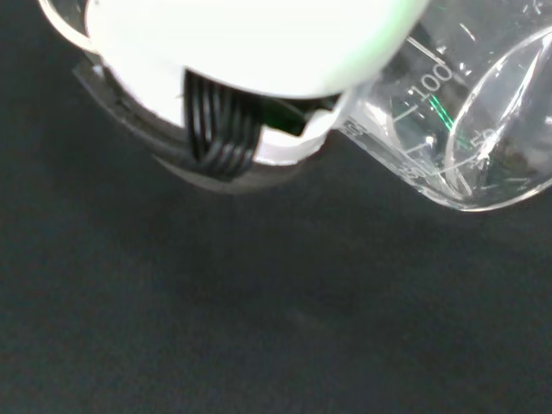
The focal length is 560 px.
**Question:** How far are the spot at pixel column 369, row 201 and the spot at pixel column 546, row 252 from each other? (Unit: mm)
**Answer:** 76

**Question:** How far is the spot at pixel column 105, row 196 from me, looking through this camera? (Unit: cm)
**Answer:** 25.6

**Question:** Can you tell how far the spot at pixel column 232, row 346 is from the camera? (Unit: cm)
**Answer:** 23.4

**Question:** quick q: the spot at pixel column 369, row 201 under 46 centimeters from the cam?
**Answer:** Yes.

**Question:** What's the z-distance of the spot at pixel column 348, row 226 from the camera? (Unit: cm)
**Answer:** 24.4

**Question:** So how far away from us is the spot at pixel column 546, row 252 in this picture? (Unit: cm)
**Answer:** 23.5

